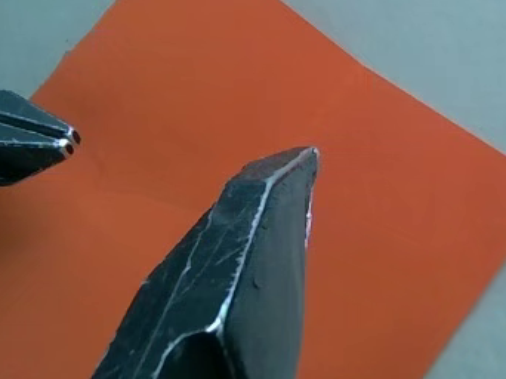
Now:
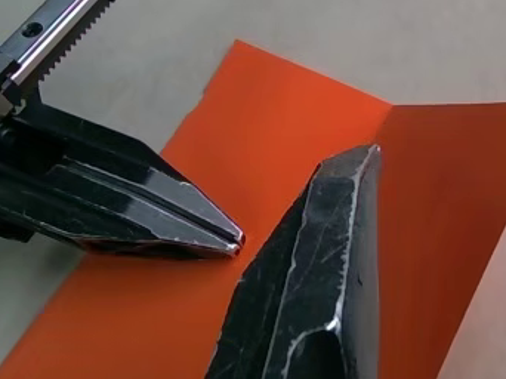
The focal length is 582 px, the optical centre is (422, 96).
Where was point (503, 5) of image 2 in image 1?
out of view
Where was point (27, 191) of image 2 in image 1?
out of view
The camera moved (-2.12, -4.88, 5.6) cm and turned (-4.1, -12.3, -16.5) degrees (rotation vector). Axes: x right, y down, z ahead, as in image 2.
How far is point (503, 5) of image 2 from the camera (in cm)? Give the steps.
In image 1: out of view, so can't triangulate
Depth by eye: about 17.0 cm
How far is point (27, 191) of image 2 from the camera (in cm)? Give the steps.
In image 1: out of view, so can't triangulate
Depth by eye: about 15.4 cm
